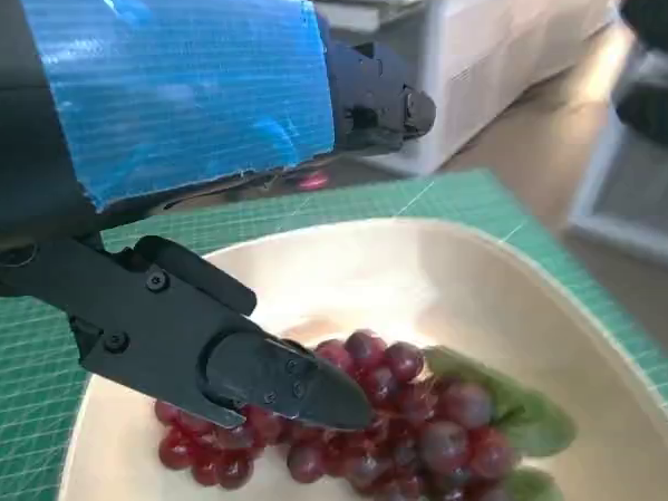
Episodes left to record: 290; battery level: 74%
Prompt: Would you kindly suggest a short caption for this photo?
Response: Robot gripper reaching over grapes

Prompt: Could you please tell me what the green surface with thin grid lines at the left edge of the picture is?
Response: A cutting mat

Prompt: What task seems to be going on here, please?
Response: The gripper seems to be reaching for, or letting go of, the fruit in the pale dish.

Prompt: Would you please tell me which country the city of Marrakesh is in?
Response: Marrakesh is in Morocco.

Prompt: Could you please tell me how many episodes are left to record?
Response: There are 290 episodes left to record.

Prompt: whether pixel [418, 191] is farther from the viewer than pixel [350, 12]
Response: No.

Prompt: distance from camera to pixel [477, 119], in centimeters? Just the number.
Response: 167.5

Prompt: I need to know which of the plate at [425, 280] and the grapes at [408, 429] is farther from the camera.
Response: plate

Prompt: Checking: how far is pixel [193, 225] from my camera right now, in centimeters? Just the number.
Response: 40.0

